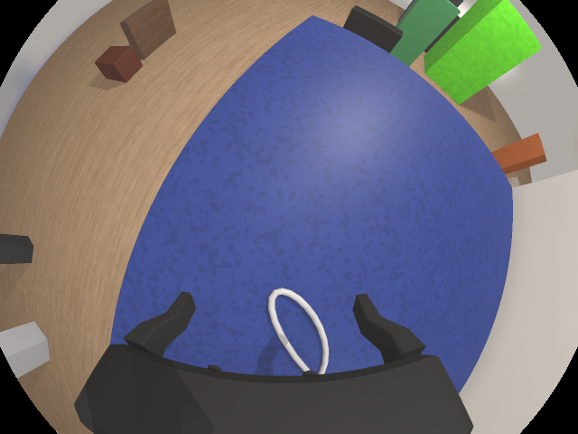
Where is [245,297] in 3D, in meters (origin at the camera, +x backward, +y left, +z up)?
(-0.161, 0.038, -0.070)

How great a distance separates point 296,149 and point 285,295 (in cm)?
13.6

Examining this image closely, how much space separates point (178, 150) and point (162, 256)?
82.9 cm

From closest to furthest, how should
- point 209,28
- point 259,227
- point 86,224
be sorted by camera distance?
1. point 259,227
2. point 86,224
3. point 209,28

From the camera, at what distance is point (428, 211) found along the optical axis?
0.674 feet

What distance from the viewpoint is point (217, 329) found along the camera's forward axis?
0.152m

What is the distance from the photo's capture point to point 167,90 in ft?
2.648

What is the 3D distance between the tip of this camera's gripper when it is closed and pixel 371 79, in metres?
0.304

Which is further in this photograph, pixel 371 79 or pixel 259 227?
pixel 371 79

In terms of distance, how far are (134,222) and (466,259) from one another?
3.649 ft

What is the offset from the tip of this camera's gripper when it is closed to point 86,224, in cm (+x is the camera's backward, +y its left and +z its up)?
(-54.6, 107.4, 1.1)

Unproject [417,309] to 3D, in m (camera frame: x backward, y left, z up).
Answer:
(-0.188, -0.159, -0.114)

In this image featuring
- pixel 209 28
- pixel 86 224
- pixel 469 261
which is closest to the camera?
pixel 469 261

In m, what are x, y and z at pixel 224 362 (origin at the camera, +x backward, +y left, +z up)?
(-0.148, 0.063, -0.141)

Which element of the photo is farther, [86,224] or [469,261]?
[86,224]

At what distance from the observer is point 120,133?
0.737 metres

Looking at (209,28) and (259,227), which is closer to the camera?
(259,227)

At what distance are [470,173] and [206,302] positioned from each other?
0.431m

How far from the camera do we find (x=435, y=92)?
251 millimetres

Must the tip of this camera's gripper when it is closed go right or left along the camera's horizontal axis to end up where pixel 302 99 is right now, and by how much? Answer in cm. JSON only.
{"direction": "right", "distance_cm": 2.5}

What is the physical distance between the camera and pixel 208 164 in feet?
0.553

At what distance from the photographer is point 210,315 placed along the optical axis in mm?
153

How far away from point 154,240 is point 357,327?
217 mm

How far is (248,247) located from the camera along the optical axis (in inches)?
6.55

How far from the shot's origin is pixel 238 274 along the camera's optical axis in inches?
6.39

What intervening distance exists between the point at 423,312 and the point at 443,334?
0.276 ft
